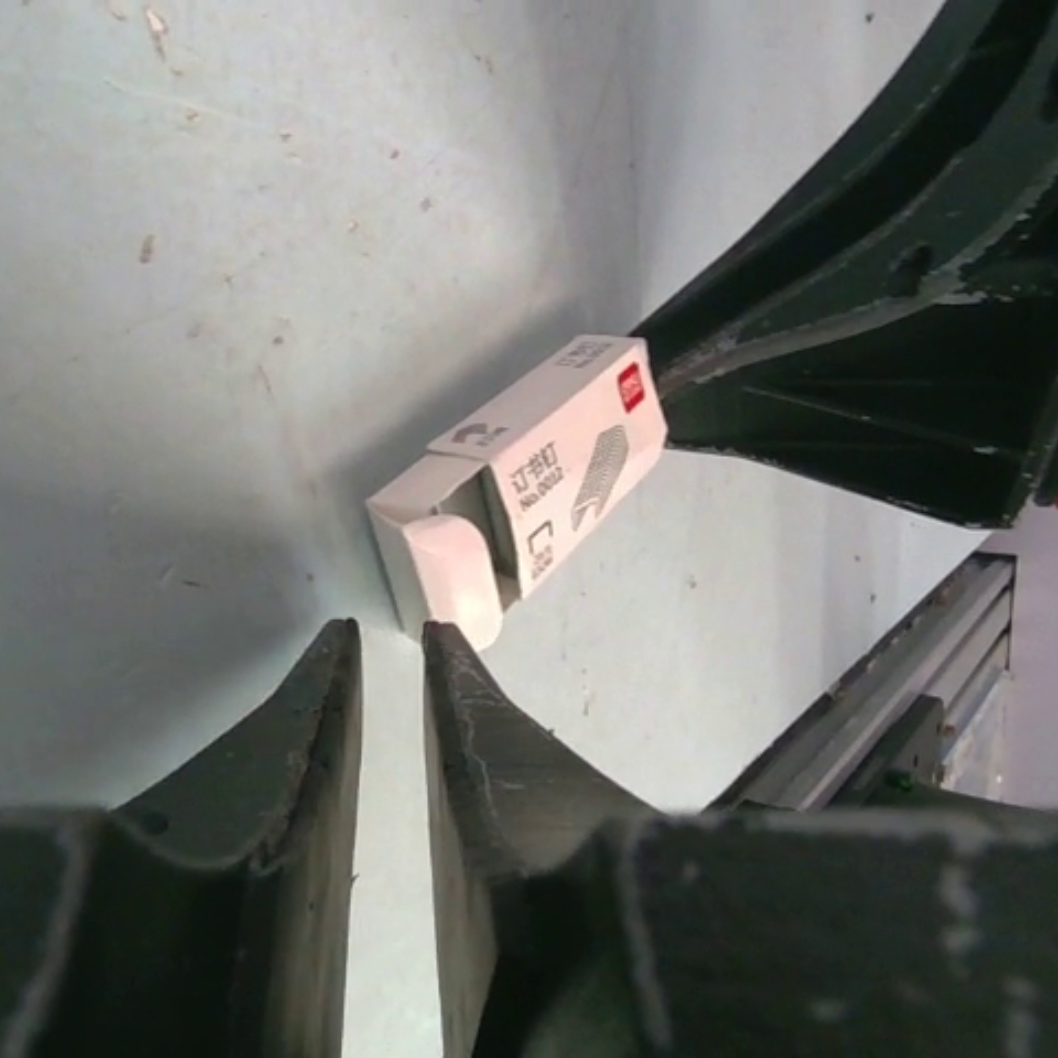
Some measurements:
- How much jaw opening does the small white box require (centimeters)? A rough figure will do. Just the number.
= 3
